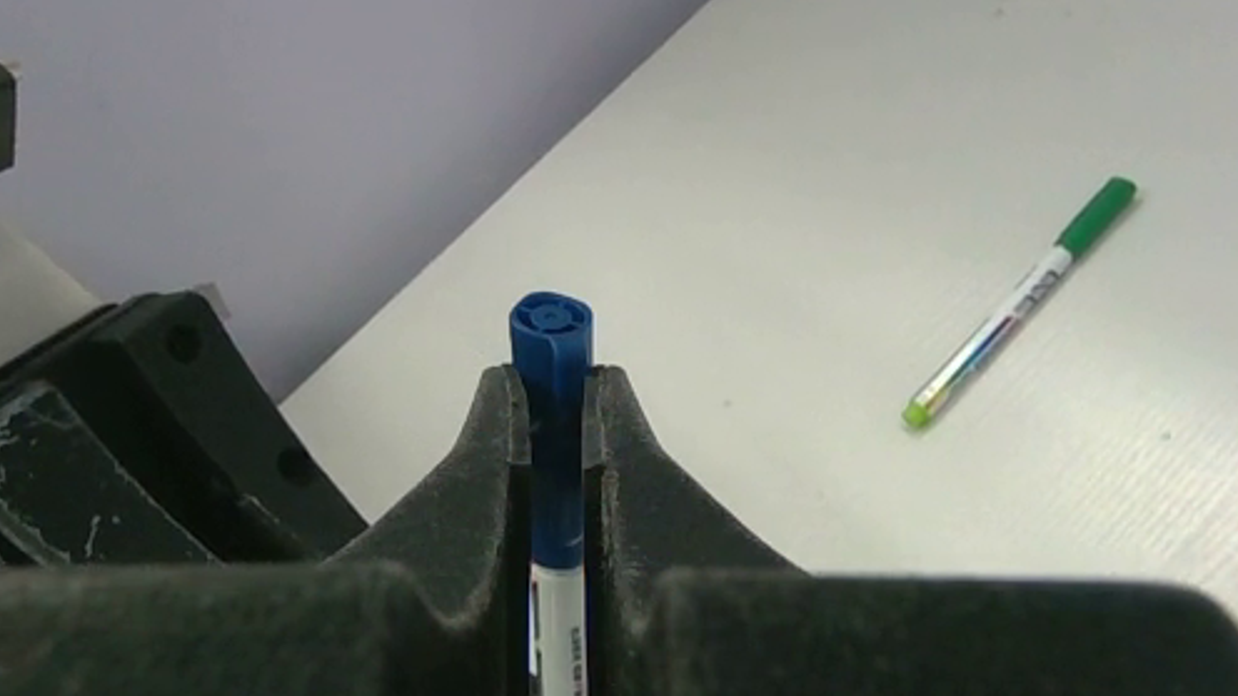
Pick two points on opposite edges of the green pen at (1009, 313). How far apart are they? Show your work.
Real span ~ 14.4 cm
Edges: (910, 424), (1130, 179)
Span in the image = sqrt((1130 - 910)**2 + (424 - 179)**2) = 329 px
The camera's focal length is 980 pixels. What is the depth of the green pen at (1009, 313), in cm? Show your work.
Depth = focal length * real span / span in the image = 980 * 14.4 / 329 = 42.9 cm
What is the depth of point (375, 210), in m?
0.715
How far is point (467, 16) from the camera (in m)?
0.686
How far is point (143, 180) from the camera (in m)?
0.634
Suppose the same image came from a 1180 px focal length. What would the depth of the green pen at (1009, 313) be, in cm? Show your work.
Depth = focal length * real span / span in the image = 1180 * 14.4 / 329 = 51.6 cm
